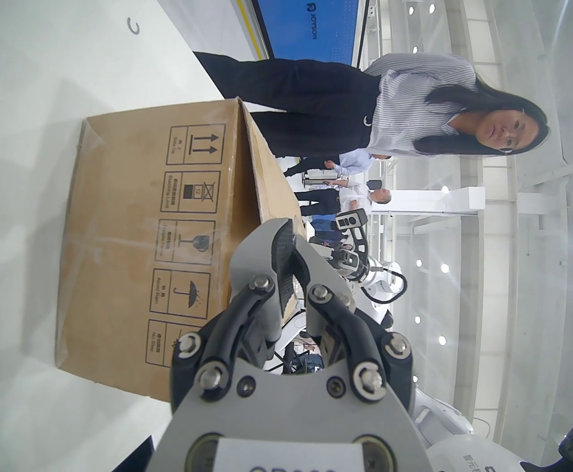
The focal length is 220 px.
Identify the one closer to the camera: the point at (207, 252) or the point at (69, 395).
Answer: The point at (207, 252)
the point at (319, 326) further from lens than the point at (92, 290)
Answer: No
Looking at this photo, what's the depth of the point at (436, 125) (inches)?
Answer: Around 31.4 inches
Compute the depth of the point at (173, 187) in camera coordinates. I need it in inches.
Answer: Around 6.3 inches
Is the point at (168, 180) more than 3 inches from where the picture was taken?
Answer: Yes
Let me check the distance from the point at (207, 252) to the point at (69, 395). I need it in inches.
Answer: Around 8.2 inches
